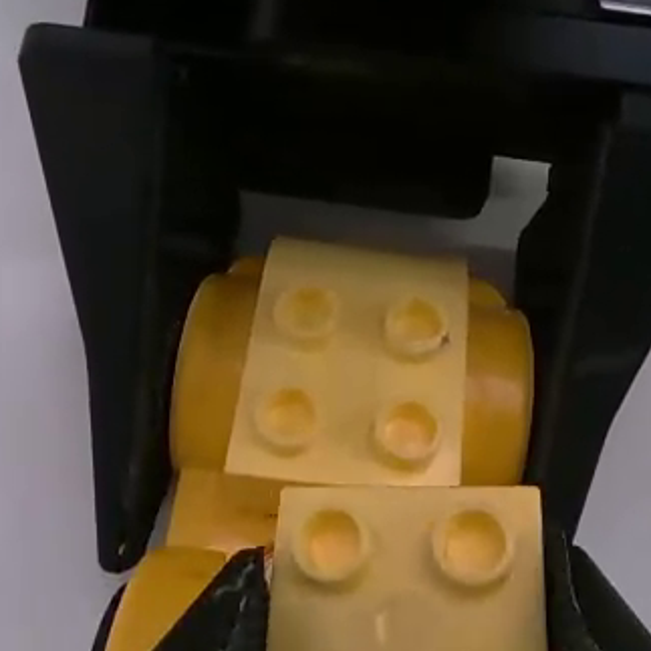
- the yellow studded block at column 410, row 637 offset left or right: 0.2 cm to the right
